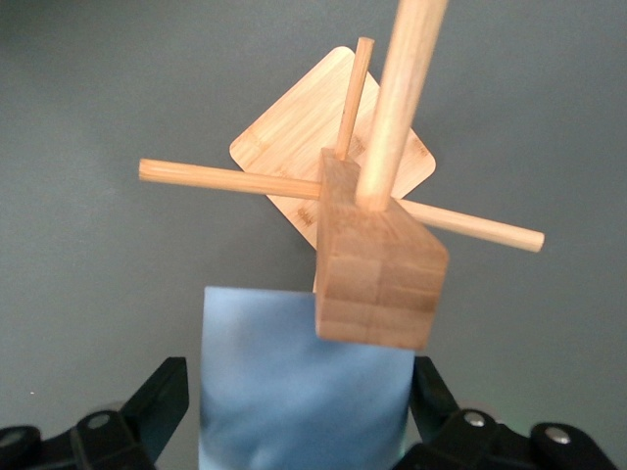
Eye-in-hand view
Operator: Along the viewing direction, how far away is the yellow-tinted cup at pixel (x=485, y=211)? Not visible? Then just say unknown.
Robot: unknown
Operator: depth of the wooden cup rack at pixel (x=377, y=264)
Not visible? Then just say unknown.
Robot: Approximately 3.2 inches
